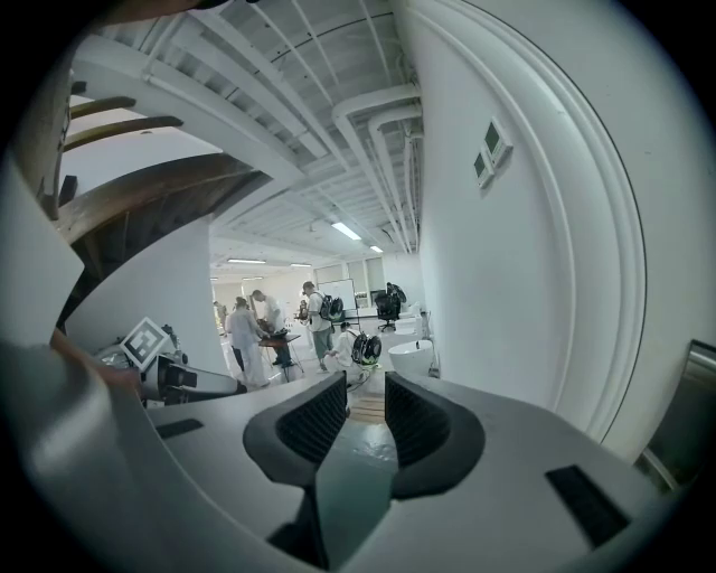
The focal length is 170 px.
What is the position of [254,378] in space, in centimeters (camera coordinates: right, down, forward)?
(-187.5, 158.9, 245.4)

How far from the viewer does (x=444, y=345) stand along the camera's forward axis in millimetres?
1729

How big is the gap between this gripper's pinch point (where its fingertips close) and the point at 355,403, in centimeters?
216.3

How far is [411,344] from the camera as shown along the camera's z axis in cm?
255.4

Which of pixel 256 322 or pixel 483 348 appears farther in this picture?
pixel 256 322

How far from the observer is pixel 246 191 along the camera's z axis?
1.509 m

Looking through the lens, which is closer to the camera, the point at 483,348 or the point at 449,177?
the point at 483,348

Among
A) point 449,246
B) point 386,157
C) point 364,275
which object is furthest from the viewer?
point 364,275

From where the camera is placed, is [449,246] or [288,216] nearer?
[449,246]

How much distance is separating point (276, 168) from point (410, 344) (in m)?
2.827

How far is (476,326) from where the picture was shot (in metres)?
0.643

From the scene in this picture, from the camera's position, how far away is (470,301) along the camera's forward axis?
701mm

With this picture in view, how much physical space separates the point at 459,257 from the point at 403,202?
5.692 feet

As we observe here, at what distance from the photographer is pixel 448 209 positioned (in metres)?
0.862

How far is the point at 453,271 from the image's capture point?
1014 mm

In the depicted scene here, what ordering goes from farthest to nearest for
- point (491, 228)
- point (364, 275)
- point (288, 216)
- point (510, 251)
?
point (364, 275), point (288, 216), point (491, 228), point (510, 251)

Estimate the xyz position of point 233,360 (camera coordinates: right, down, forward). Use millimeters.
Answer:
(-2857, 1623, 3051)

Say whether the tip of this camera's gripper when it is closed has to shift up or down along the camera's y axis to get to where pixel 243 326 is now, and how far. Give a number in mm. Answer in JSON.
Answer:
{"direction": "down", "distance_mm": 597}

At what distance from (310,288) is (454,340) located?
2.499m

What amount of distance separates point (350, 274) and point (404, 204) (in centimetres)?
274.9

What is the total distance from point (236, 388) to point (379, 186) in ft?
6.430

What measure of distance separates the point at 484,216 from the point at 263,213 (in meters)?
2.910

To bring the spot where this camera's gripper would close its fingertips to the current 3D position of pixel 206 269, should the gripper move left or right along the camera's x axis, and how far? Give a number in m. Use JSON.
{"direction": "left", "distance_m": 2.103}

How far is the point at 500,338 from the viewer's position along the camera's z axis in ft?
1.324

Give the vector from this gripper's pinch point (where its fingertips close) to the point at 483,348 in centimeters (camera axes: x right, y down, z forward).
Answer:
(47.4, 17.9, 43.8)

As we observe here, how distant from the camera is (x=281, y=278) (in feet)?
14.471

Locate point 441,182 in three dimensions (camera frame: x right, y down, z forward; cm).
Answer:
(47.4, -62.7, 85.9)
